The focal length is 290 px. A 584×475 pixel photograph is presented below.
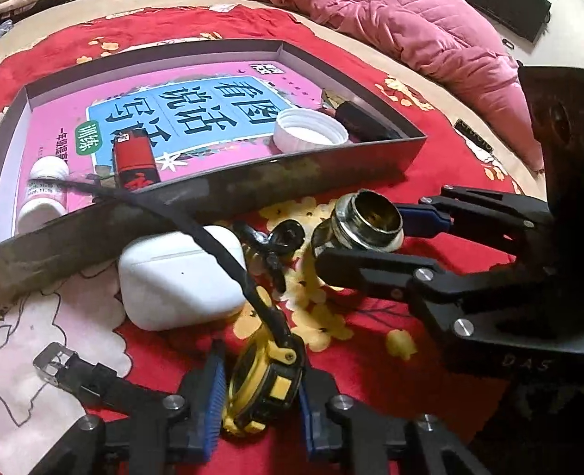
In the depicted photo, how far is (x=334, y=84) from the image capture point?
0.264 m

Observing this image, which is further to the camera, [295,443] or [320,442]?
[295,443]

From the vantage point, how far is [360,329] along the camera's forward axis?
0.430 feet

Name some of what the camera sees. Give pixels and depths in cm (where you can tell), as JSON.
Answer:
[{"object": "white pill bottle", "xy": [42, 193], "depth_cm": 9.0}, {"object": "grey cardboard box", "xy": [211, 193], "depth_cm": 12.6}, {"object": "white cap", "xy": [308, 129], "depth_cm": 20.6}, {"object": "pink quilt", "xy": [392, 21]}, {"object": "red lighter", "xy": [134, 159], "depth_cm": 13.7}, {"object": "small open glass jar", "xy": [363, 224]}]

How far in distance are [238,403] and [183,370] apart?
35mm

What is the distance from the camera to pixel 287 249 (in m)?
0.139

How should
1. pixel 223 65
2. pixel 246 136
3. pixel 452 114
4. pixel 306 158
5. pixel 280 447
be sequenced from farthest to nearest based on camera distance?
pixel 452 114 > pixel 223 65 > pixel 246 136 > pixel 306 158 > pixel 280 447

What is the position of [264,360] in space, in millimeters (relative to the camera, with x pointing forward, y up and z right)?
(83, -38, -8)

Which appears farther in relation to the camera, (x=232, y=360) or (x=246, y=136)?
(x=246, y=136)

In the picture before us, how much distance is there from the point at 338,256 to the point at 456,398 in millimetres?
102

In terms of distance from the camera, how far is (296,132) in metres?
0.200

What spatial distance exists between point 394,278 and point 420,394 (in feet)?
0.207

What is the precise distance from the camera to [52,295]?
0.316 feet

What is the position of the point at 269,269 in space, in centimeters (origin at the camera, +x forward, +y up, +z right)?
(13.8, -1.6, -1.1)

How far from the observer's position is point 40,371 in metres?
0.072

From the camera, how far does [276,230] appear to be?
0.143 m

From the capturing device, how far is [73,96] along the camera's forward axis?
0.620ft

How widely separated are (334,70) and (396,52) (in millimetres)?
540
